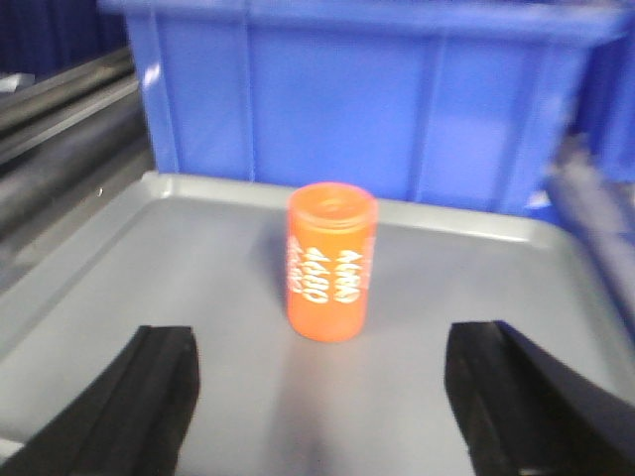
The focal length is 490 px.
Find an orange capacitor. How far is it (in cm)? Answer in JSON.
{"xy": [331, 262], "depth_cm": 24.9}
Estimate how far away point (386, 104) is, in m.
0.366
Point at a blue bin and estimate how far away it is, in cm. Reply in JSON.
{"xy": [376, 98], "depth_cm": 36.5}
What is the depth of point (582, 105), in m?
0.505
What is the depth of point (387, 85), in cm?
35.9
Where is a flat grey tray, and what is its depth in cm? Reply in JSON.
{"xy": [179, 247], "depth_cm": 35.4}
